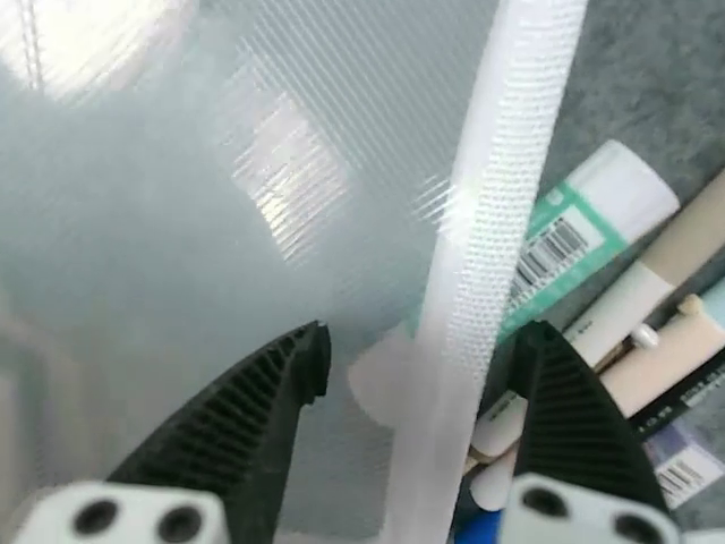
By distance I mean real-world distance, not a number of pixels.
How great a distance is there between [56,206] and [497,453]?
13.4 centimetres

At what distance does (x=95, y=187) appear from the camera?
128mm

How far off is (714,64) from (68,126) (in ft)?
0.458

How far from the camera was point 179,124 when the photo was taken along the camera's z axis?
121mm

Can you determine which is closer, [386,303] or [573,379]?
[573,379]

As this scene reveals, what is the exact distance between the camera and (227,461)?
0.086 meters

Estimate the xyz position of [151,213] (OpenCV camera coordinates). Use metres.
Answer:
(-0.052, -0.014, 0.130)

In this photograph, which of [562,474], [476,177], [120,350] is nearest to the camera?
[562,474]

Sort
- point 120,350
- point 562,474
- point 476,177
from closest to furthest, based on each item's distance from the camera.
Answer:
point 562,474 < point 476,177 < point 120,350

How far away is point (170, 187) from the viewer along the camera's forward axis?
127 millimetres

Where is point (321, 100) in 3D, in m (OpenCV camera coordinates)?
(-0.008, -0.038, 0.117)

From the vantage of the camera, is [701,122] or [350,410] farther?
[350,410]

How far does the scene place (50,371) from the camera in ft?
0.500

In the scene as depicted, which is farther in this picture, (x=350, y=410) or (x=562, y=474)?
(x=350, y=410)

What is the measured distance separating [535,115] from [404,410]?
0.088 meters

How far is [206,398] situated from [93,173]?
67mm

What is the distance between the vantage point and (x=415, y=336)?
13.7 centimetres

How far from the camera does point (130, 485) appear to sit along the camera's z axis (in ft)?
0.256

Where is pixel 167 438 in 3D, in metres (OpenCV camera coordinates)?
(-0.032, 0.029, 0.088)

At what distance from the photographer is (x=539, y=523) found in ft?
0.238

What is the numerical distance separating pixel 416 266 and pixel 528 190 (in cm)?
3.6

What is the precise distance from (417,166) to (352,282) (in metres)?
0.035

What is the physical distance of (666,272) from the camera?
109 millimetres
